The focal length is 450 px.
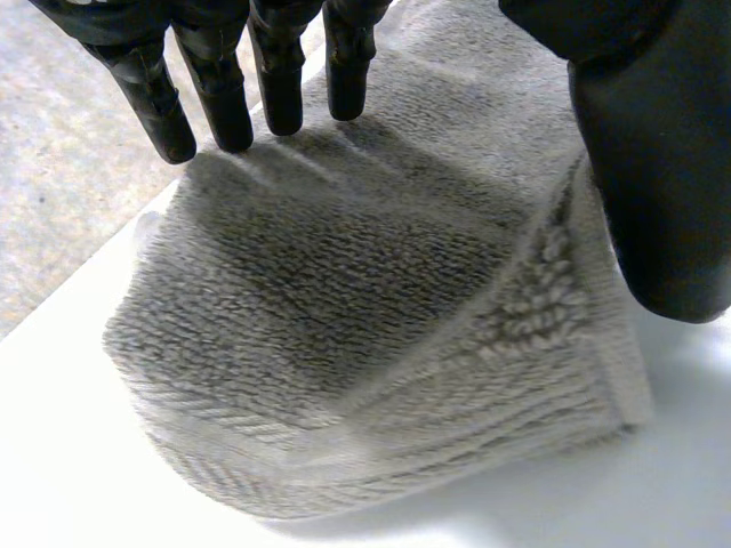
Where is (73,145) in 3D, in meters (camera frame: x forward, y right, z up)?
(0.628, -0.414, 0.187)

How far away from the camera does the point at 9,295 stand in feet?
2.08

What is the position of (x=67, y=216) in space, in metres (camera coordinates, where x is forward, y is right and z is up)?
(0.645, -0.434, 0.089)

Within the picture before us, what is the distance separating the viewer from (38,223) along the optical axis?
0.63m

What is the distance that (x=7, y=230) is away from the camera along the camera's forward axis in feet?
2.01

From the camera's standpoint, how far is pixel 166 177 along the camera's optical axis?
2.300 ft

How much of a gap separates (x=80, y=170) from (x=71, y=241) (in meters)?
0.10

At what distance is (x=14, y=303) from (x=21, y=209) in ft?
0.45

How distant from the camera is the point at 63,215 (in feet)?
2.11

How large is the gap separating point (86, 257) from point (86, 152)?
0.15 meters

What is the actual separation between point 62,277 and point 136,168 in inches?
7.73

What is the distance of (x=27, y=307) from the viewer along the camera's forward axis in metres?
0.65

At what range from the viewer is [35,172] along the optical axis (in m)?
0.61

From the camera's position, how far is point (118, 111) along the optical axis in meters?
0.65

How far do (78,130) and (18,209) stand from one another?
136 mm

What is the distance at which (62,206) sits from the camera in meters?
0.64

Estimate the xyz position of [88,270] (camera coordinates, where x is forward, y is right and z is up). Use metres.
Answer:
(0.595, -0.372, 0.010)

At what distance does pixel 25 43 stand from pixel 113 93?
0.11 metres
